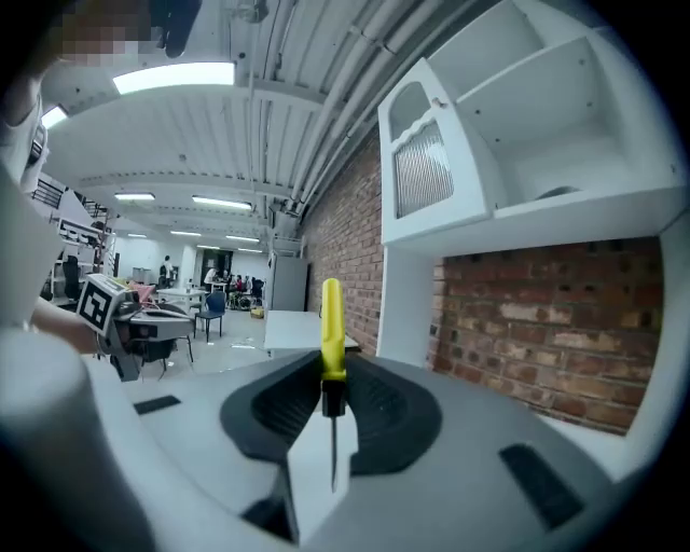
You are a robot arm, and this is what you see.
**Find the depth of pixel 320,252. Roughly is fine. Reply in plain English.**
That's 2.1 m.

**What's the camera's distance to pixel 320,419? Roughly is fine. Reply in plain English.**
About 0.4 m.

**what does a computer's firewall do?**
filters network traffic to block unwanted connections

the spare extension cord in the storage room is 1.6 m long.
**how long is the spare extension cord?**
1.6 m

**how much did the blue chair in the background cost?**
can't tell what the chair cost just from a photo.

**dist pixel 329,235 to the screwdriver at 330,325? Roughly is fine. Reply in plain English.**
Estimated: 1.9 m.

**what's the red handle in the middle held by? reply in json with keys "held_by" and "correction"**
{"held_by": "the black gripper jaws", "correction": "the handle is yellow, not red"}

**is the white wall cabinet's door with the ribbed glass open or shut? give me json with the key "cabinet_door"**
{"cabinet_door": "open"}

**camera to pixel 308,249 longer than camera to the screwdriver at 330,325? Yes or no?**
yes

